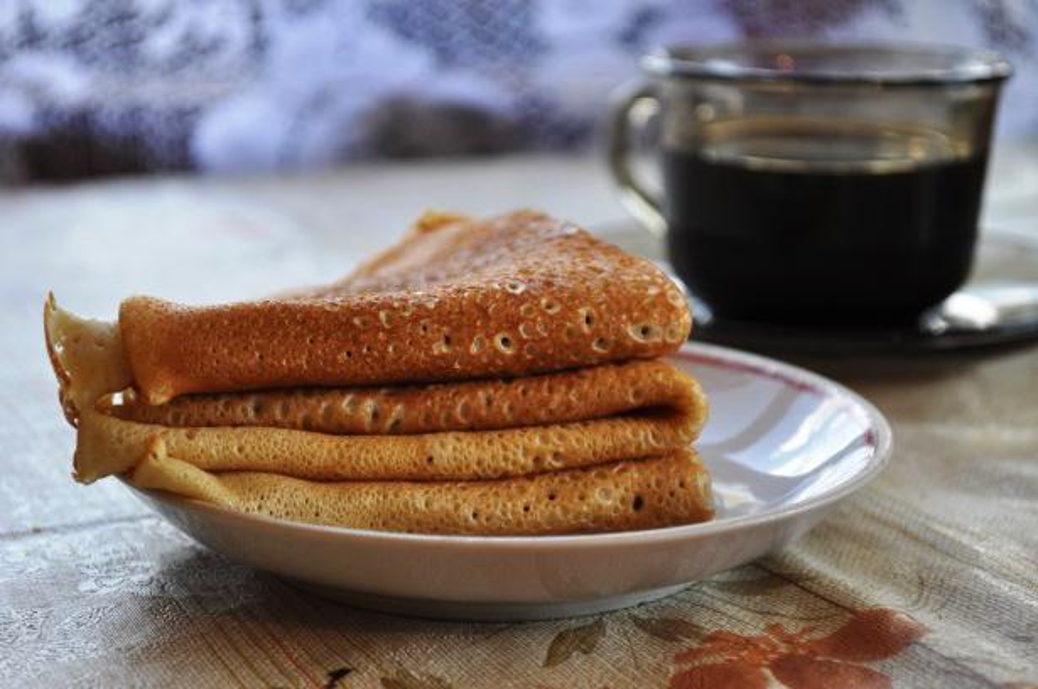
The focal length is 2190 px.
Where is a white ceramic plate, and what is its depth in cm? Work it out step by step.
Pixel: (552, 578)
Opposite edges: (193, 537), (886, 446)
Size in the image = √((886 − 193)² + (537 − 446)²) = 699 px
Physical size ≈ 13.7 cm
Depth = focal length × physical size ÷ size in the image = 2190 × 13.7 ÷ 699 = 42.9 cm
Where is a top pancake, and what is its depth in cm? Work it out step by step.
Pixel: (419, 313)
Opposite edges: (125, 353), (672, 282)
Size in the image = √((672 − 125)² + (353 − 282)²) = 552 px
Physical size ≈ 11.3 cm
Depth = focal length × physical size ÷ size in the image = 2190 × 11.3 ÷ 552 = 44.8 cm
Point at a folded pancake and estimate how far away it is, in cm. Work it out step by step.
Pixel: (365, 433)
Opposite edges: (66, 407), (699, 428)
Size in the image = √((699 − 66)² + (428 − 407)²) = 633 px
Physical size ≈ 13.0 cm
Depth = focal length × physical size ÷ size in the image = 2190 × 13.0 ÷ 633 = 45.0 cm
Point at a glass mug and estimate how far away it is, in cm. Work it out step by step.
Pixel: (816, 174)
Opposite edges: (613, 171), (981, 178)
Size in the image = √((981 − 613)² + (178 − 171)²) = 368 px
Physical size ≈ 10.6 cm
Depth = focal length × physical size ÷ size in the image = 2190 × 10.6 ÷ 368 = 63.1 cm
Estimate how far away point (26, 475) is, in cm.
53.4
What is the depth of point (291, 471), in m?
0.444
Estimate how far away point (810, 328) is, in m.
0.628
